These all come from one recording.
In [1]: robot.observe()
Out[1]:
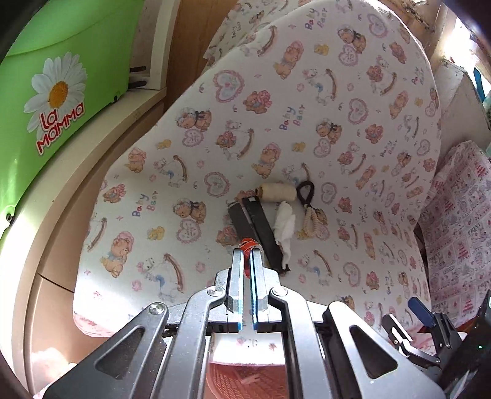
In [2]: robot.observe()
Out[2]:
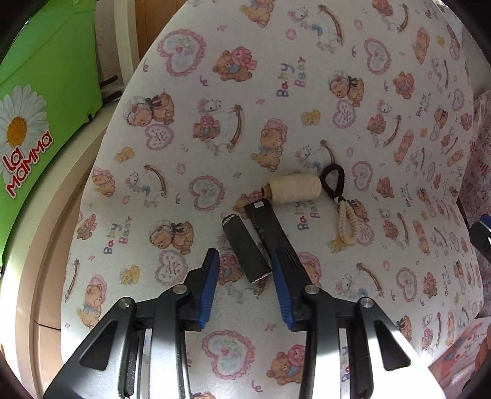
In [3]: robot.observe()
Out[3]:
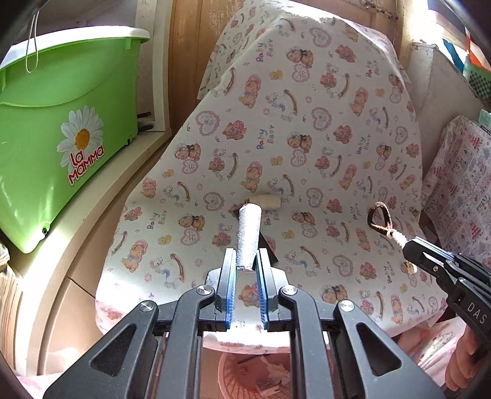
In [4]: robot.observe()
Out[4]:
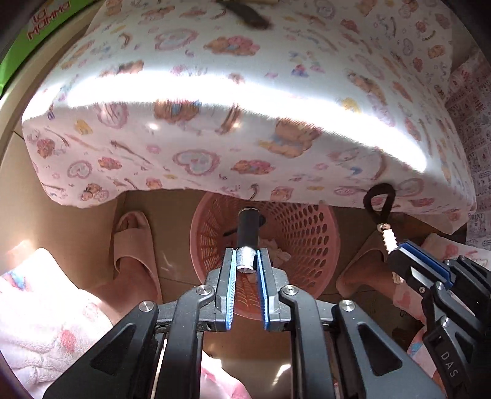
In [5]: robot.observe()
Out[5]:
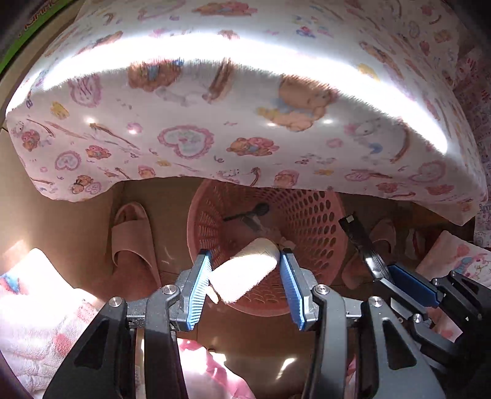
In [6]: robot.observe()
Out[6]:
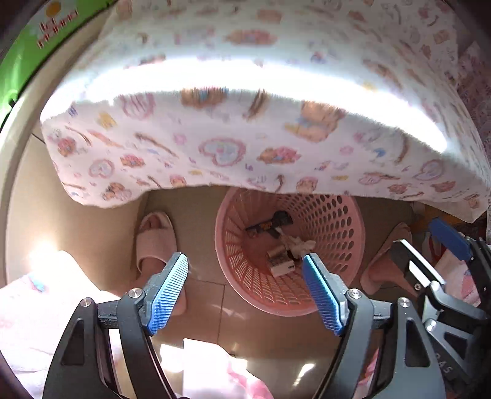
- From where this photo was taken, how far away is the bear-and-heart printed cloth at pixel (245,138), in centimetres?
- 11.5 centimeters
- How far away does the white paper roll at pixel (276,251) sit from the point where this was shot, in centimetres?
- 45.6 centimeters
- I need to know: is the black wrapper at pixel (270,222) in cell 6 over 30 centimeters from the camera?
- Yep
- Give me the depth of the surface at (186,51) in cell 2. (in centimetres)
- 9.1 centimeters
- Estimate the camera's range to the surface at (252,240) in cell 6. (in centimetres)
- 47.3 centimeters
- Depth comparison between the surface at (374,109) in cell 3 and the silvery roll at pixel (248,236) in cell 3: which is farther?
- The surface at (374,109) in cell 3
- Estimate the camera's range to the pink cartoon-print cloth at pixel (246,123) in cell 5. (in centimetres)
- 8.4 centimeters
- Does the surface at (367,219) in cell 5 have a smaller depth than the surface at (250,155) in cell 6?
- Nope
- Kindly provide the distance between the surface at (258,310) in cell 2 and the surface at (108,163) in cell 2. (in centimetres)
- 17.0 centimeters
